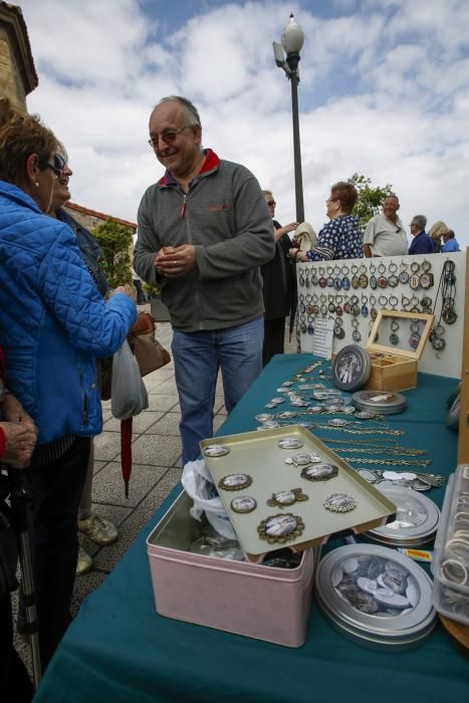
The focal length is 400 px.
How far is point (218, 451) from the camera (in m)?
0.86
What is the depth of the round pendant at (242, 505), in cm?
66.1
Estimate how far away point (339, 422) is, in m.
1.40
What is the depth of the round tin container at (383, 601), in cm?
63.5
